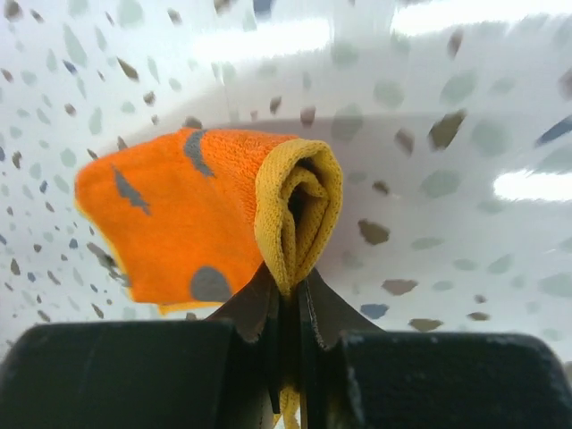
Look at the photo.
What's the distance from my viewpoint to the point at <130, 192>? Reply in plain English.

In this image, the depth of the point at <130, 192> is roughly 9.6 inches.

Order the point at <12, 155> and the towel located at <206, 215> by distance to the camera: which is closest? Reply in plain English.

Comparing the point at <12, 155> and the towel located at <206, 215>, the smaller distance from the camera belongs to the towel located at <206, 215>.

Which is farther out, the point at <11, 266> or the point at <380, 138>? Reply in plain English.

From the camera's viewpoint, the farther of the point at <11, 266> and the point at <380, 138> is the point at <11, 266>.

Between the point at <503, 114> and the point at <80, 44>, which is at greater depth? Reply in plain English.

Ranking the point at <503, 114> and the point at <80, 44> by depth, the farther comes out as the point at <80, 44>.

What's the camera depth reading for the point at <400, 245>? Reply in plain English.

In camera coordinates, the point at <400, 245> has a depth of 8.1 inches.

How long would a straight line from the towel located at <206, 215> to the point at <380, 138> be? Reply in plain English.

The estimated distance from the point at <380, 138> to the towel located at <206, 215> is 4.6 inches.

